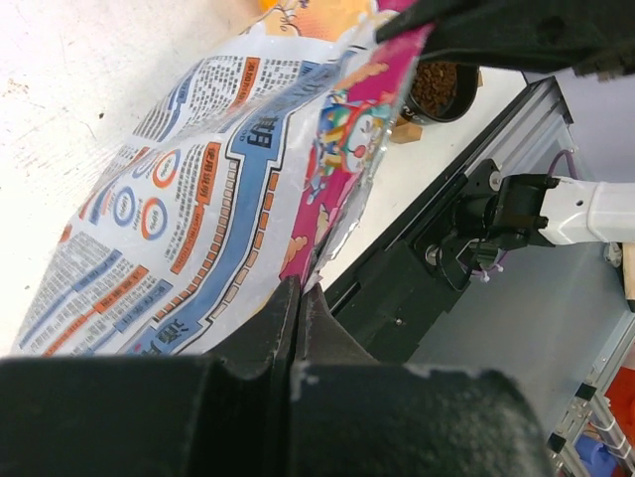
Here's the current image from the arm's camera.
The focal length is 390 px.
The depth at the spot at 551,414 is 71 cm.
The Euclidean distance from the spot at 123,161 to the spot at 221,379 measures 31 cm.
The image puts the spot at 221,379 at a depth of 4 cm.
